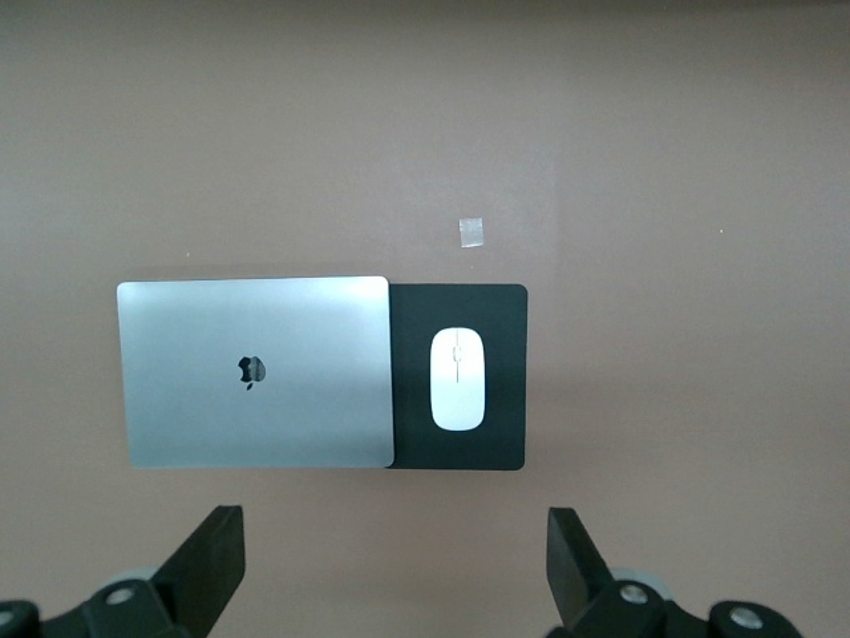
Question: How far left or right should I steer the arm to line up with the laptop at [253, 372]? Use a full sentence.
Answer: The lateral shift required before the jaws line up with the laptop at [253, 372] is 183mm to the left.

Question: Give me the fingertip distance to the mouse at [456, 346]. Use a full sentence.
Answer: From the end effector fingertips to the mouse at [456, 346] it is 401mm.

Question: What's the remaining forward stroke to the laptop at [253, 372]? Use a full sentence.
Answer: The fingertips would draw even with the laptop at [253, 372] after a forward move of 397mm.

